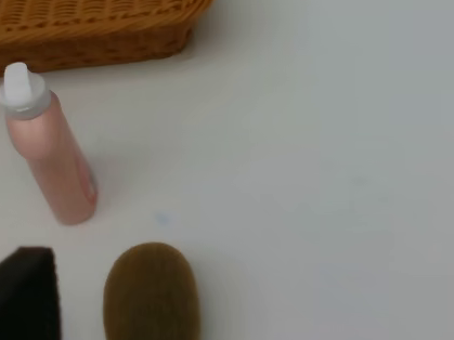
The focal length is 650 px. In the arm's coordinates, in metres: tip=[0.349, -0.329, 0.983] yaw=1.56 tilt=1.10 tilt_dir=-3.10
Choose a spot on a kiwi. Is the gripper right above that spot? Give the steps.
Kiwi: pixel (150, 302)
Going straight down, the gripper lands: below the image
Error right in the image: about -0.082 m
Error up in the image: about 0.102 m
Image right, in the arm's axes = (cos(yaw), sin(yaw)) = (cos(1.56), sin(1.56)) = (0.011, 1.000)
Image up, in the arm's axes = (-sin(yaw), cos(yaw)) = (-1.000, 0.011)
Move = error right * image right + error up * image up = -0.082 * (0.011, 1.000) + 0.102 * (-1.000, 0.011) = (-0.103, -0.081) m
Goal = tip + move = (0.349, -0.329) + (-0.103, -0.081) = (0.246, -0.410) m
Length of the move = sqrt((-0.103)^2 + (-0.081)^2) = 0.131 m
Lined up (within 0.02 m)? 0.131 >= 0.02, so no
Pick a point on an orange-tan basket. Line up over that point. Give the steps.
Orange-tan basket: pixel (46, 43)
Going straight down, the gripper lands: below the image
Error right in the image: about -0.176 m
Error up in the image: about 0.305 m
Image right, in the arm's axes = (cos(yaw), sin(yaw)) = (cos(1.56), sin(1.56)) = (0.011, 1.000)
Image up, in the arm's axes = (-sin(yaw), cos(yaw)) = (-1.000, 0.011)
Move = error right * image right + error up * image up = -0.176 * (0.011, 1.000) + 0.305 * (-1.000, 0.011) = (-0.307, -0.173) m
Goal = tip + move = (0.349, -0.329) + (-0.307, -0.173) = (0.042, -0.502) m
Length of the move = sqrt((-0.307)^2 + (-0.173)^2) = 0.352 m
Lined up already (within 0.02 m)? 0.352 >= 0.02, so no
